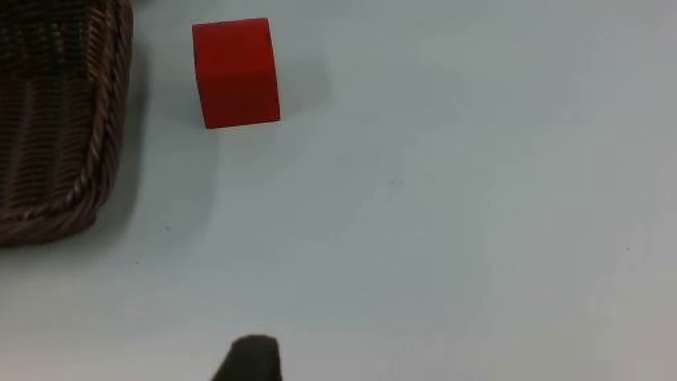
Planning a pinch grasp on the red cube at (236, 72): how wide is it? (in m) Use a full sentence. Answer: In reality, the red cube at (236, 72) is 0.048 metres wide.
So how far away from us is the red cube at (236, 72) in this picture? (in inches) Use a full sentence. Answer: The z-distance from the camera to the red cube at (236, 72) is 19.4 inches.
